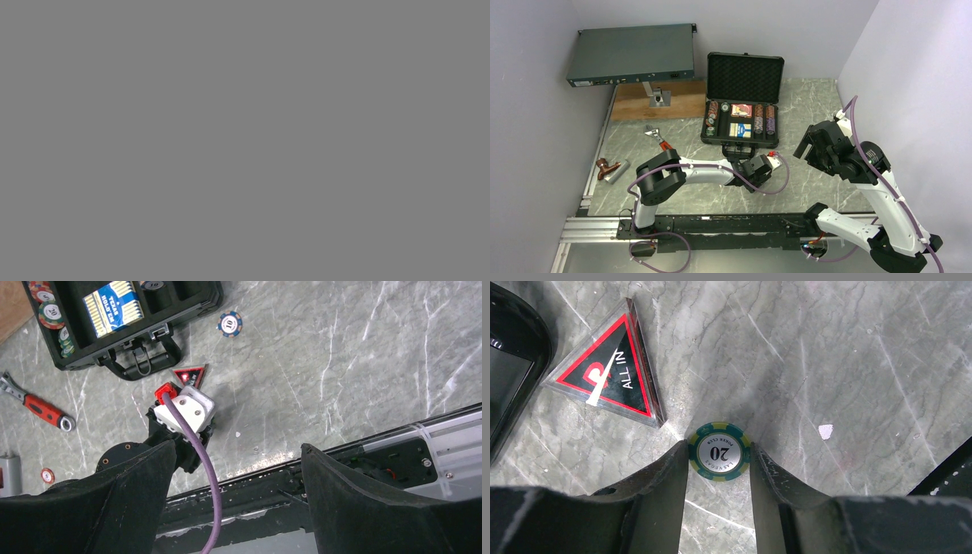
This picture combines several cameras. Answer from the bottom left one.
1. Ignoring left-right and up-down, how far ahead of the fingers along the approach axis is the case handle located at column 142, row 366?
That'd be 261 millimeters.
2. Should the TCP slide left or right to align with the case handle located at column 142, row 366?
It's left for the case handle located at column 142, row 366.
